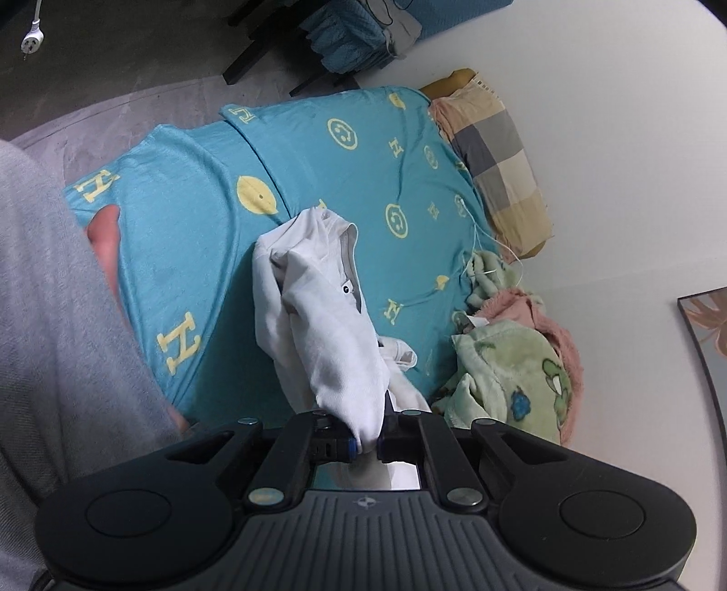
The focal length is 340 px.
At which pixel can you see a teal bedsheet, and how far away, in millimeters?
[190, 254], 313 millimeters

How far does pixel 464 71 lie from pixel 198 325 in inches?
51.56

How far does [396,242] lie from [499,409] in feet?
1.243

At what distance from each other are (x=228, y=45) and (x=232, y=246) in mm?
1047

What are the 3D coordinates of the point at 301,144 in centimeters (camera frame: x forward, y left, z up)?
(48.3, 10.6, 27.3)

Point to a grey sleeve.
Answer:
(55,345)

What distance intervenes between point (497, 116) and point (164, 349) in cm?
126.4

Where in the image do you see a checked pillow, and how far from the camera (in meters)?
(495, 155), 1.061 meters

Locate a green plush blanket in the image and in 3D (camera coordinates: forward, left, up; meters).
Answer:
(504, 363), at (0.672, -0.286, -0.098)

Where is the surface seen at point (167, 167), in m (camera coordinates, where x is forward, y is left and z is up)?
(0.306, 0.226, 0.168)

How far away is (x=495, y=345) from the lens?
699mm

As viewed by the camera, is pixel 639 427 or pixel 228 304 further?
pixel 639 427

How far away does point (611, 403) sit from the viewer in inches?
35.16

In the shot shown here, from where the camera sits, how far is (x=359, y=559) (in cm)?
4.4

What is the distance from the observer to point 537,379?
64.4 cm

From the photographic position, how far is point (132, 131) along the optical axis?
598 mm

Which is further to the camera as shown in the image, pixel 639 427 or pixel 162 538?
pixel 639 427

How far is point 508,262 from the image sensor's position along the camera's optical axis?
50.49 inches

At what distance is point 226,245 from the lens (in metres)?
0.346

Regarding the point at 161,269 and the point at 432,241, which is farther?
the point at 432,241

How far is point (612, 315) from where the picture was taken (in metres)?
1.181
